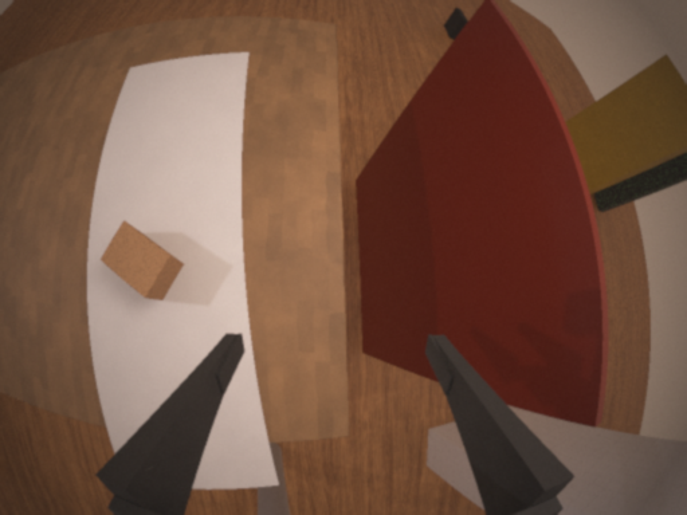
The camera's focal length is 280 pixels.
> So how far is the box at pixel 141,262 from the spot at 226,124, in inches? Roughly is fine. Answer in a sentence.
From the box at pixel 141,262 to the spot at 226,124 it is 9 inches.
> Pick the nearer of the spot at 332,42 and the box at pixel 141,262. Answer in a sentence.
Of the spot at 332,42 and the box at pixel 141,262, the one in front from the camera's view is the box at pixel 141,262.
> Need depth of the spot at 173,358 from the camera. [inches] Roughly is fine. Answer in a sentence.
From the look of it, the spot at 173,358 is 11 inches from the camera.
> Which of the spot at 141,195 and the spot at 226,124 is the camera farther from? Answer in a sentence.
Measured from the camera, the farther of the spot at 141,195 and the spot at 226,124 is the spot at 226,124.
